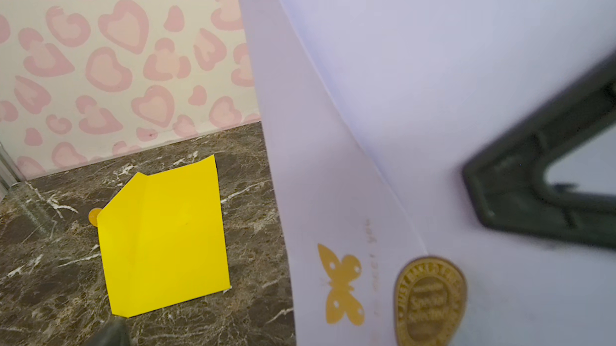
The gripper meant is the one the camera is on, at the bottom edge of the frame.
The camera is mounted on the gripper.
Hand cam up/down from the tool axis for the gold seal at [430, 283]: Up
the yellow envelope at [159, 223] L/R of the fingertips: Left
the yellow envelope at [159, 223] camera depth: 43.9 cm
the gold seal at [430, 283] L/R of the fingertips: Right
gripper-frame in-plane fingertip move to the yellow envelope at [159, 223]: 13.2 cm to the left / 19.4 cm down
